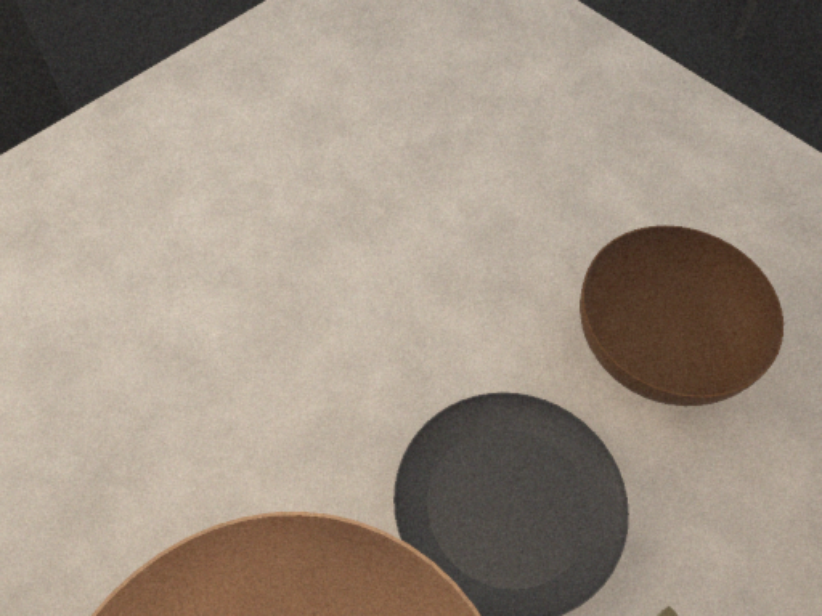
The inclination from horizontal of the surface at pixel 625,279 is 47 degrees.
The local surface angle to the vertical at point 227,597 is 30 degrees.
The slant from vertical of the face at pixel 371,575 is 23 degrees.
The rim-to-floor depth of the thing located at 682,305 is 5.1 centimeters.
